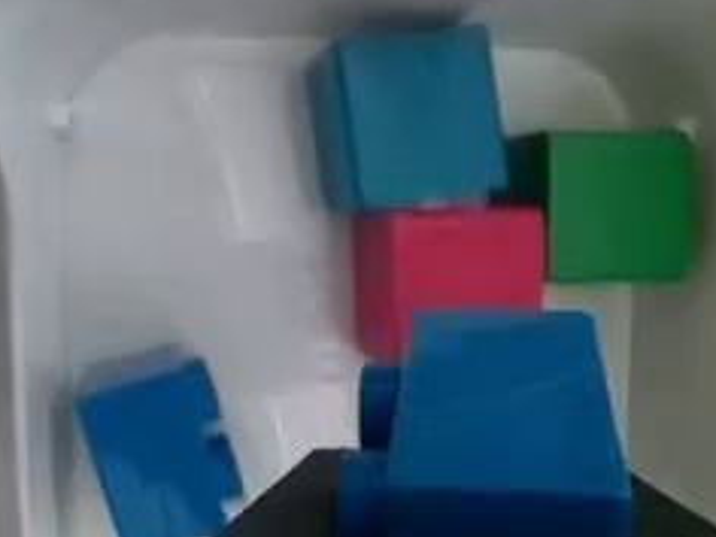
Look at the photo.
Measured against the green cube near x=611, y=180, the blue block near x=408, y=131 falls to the left in the image.
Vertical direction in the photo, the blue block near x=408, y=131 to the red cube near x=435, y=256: down.
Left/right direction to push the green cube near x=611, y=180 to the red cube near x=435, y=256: left.
